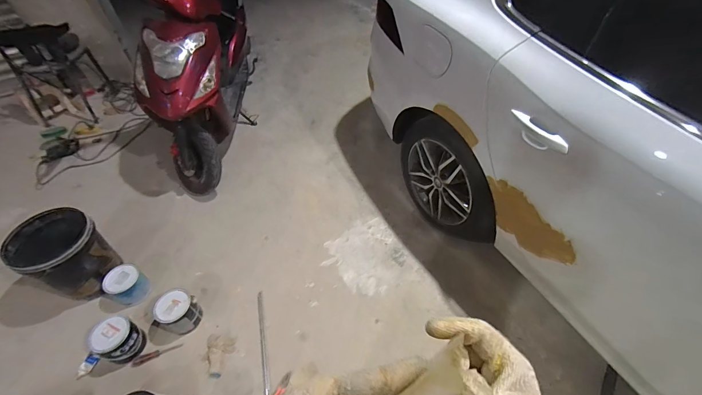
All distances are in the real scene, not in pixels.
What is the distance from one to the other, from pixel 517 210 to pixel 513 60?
526 millimetres

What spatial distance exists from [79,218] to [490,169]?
1790mm

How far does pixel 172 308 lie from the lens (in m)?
1.385

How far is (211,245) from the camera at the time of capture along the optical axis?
1.766m

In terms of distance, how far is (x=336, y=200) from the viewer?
1.921 meters

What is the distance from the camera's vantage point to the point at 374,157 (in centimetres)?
218.5

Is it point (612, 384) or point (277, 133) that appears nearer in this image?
point (612, 384)

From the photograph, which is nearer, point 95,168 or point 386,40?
point 386,40

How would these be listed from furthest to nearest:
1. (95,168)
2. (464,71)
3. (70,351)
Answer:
(95,168) > (70,351) > (464,71)

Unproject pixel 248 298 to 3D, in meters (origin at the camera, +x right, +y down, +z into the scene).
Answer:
(-0.477, 0.472, 1.532)

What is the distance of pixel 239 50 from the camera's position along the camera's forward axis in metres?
2.296

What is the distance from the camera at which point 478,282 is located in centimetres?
158.8

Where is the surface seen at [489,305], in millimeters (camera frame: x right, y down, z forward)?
(654, 513, 1550)

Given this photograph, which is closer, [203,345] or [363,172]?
[203,345]

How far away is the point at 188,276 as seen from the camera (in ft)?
5.327

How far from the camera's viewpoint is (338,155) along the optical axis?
2.164 metres

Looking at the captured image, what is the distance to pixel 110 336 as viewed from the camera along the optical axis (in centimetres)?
128.5

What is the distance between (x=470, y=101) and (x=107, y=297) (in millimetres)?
1768

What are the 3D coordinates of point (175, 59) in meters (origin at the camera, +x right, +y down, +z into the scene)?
(-0.868, -0.684, 1.622)

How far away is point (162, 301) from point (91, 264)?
34.8 centimetres

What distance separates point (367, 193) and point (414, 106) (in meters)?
0.657

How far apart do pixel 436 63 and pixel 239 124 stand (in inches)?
58.44

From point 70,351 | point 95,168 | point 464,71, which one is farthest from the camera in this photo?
point 95,168
